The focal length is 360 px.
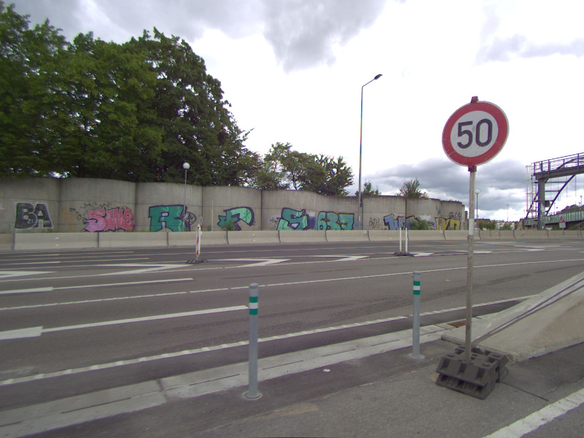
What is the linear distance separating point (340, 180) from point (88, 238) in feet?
85.2

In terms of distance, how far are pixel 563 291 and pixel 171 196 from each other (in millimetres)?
24631

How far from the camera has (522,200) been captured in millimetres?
33771

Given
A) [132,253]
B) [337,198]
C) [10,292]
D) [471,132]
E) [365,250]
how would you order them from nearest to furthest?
[471,132] → [10,292] → [132,253] → [365,250] → [337,198]

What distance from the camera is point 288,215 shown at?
29.2m

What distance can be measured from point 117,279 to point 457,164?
27.1 feet

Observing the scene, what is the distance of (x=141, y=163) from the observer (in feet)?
89.1

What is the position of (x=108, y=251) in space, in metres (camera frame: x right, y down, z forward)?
(-8.13, 1.40, 16.02)

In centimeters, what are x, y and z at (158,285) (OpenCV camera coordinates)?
(-297, 143, 804)

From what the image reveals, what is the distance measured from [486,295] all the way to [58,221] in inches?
1043

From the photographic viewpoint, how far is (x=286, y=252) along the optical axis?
637 inches

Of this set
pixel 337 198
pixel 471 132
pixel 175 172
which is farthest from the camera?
pixel 337 198

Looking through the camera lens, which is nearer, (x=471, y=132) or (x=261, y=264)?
(x=471, y=132)

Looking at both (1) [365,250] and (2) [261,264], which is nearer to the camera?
(2) [261,264]

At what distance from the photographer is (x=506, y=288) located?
27.2 feet

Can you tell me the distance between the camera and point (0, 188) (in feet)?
74.6

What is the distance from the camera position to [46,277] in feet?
29.9

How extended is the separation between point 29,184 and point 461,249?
26.4 metres

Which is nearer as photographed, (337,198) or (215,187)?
(215,187)

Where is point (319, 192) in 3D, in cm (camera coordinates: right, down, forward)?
(250, -233, 3293)

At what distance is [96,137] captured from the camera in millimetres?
22667

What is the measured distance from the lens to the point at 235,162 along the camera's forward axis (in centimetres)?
3036

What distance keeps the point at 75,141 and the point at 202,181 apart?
30.8ft
